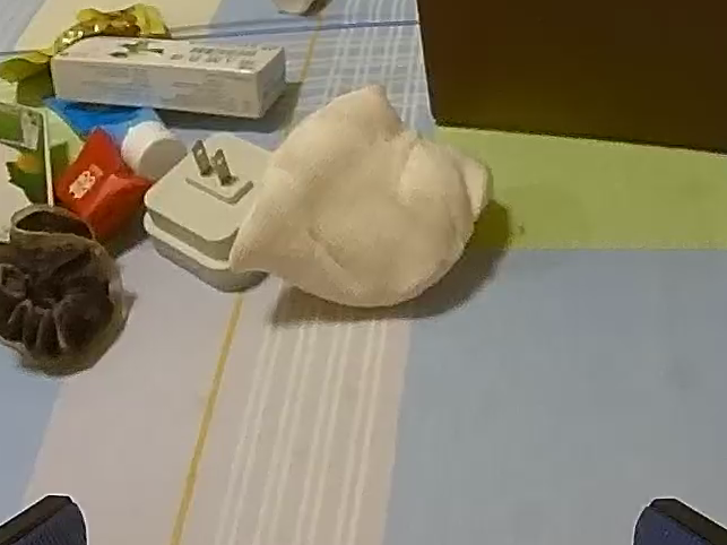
Prompt: I'm wondering whether the white cloth seen at (364,212) is less wide than 4 cm. Answer yes or no.
Response: No.

Prompt: Give me the depth of the white cloth seen at (364,212). Report lengths in centimeters.
Response: Maybe 32.3 cm.

